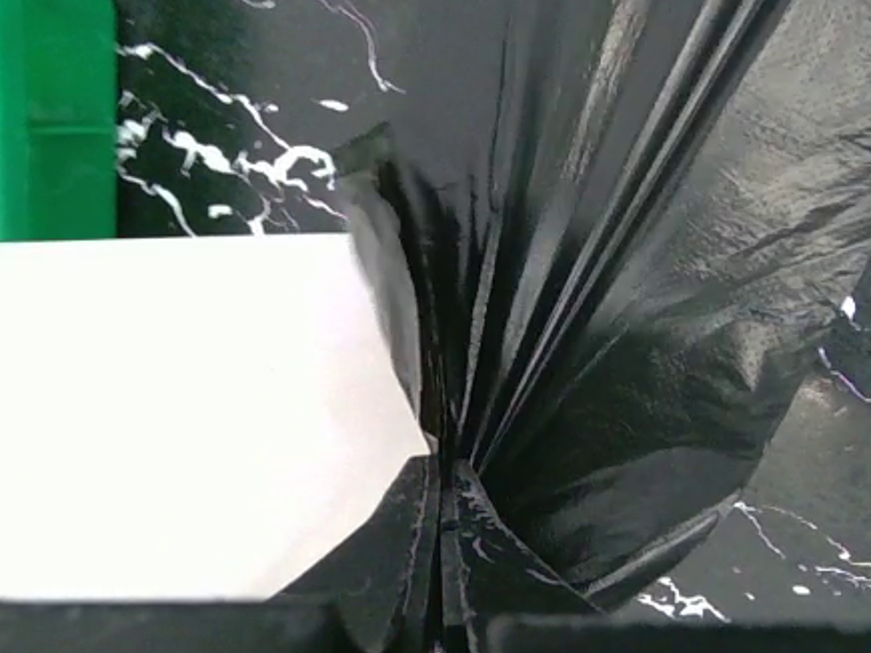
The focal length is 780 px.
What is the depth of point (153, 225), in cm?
32.5
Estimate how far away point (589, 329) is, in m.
0.21
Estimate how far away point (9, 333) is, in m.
0.18
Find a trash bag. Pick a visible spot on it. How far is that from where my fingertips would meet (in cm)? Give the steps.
Where the fingertips would meet: at (439, 475), depth ~ 14.9 cm
Trash bag: at (621, 197), depth ~ 20.8 cm
Forward = object depth - fingertip depth = 20.8 - 14.9 = 5.9 cm
Right of the fingertips ~ 4.8 cm
Down from the fingertips ~ -6.6 cm
Straight-line distance = sqrt(forward**2 + right**2 + down**2) = sqrt(5.9**2 + 4.8**2 + (-6.6)**2) = 10.1 cm
